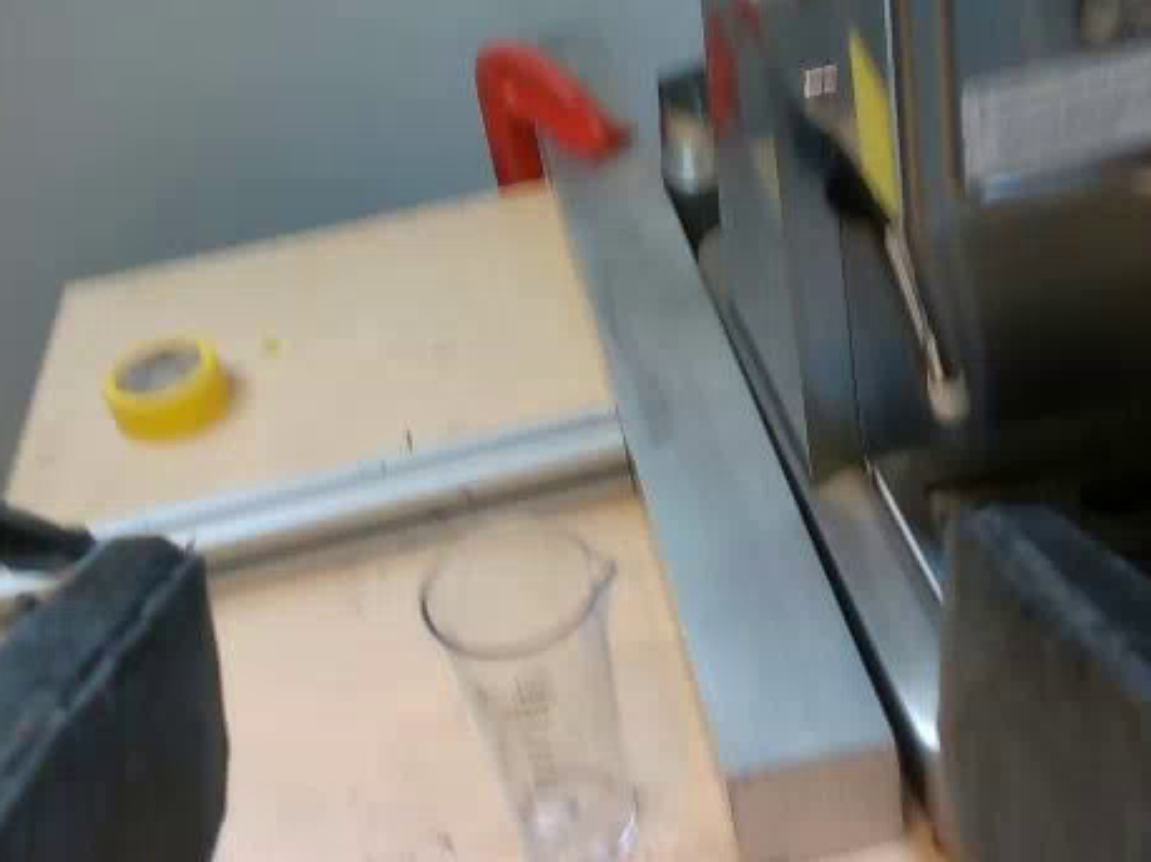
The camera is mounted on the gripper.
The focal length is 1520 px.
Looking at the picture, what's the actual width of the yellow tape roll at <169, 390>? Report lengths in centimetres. 5
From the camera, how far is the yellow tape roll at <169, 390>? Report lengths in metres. 0.70
